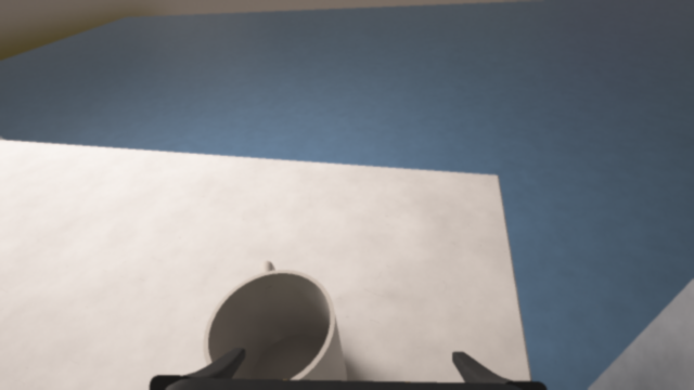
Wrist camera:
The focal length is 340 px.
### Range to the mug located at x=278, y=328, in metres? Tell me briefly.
Approximately 0.294 m.

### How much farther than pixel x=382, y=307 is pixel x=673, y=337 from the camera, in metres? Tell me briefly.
That's about 0.218 m.

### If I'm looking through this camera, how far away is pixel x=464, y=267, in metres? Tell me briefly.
I'd estimate 0.354 m.

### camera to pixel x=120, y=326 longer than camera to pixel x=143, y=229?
no

